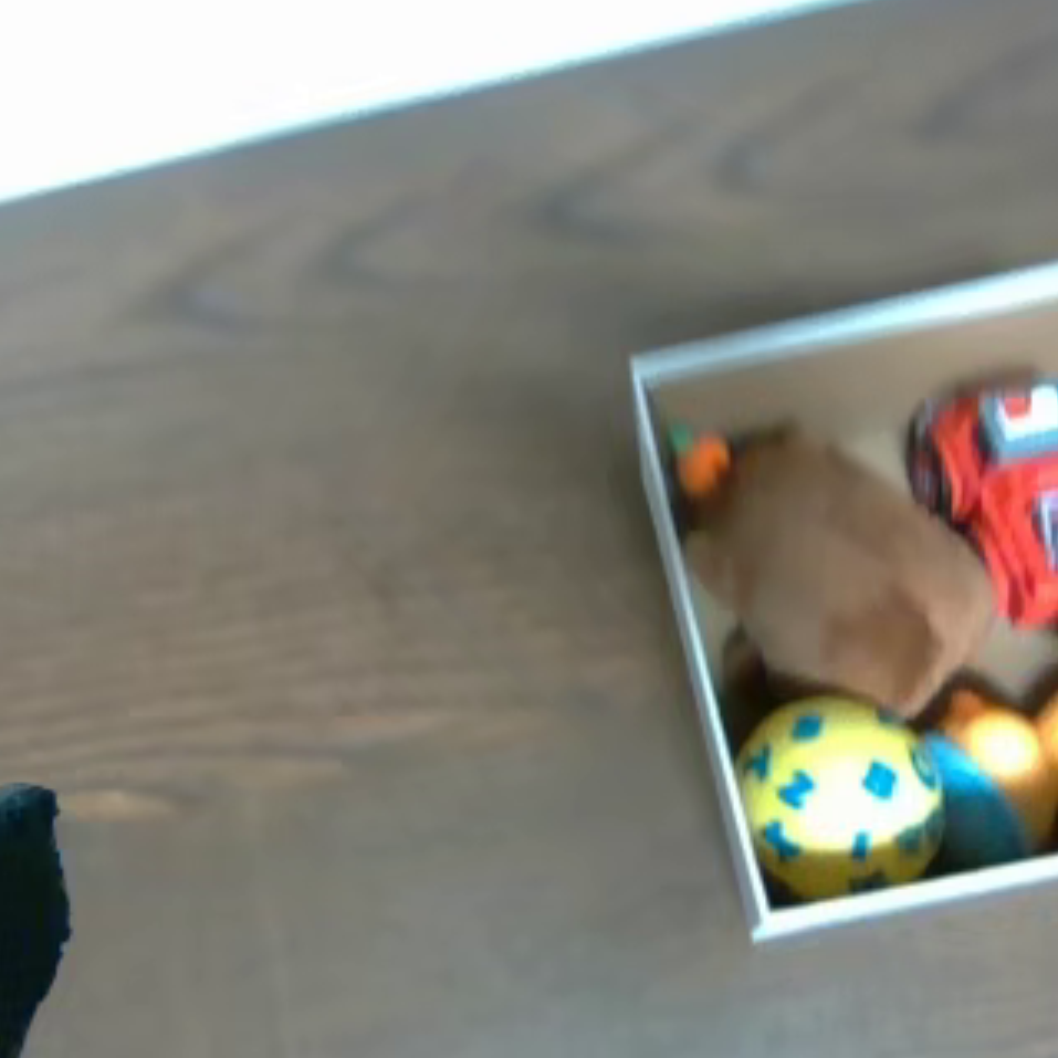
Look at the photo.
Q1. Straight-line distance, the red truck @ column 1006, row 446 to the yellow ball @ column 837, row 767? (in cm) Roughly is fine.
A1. 13 cm.

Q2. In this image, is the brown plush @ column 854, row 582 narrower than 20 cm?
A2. Yes.

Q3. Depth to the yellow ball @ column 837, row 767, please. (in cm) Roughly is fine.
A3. 33 cm.

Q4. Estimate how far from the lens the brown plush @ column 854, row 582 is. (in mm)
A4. 351 mm.

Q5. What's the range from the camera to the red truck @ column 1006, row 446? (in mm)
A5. 380 mm.

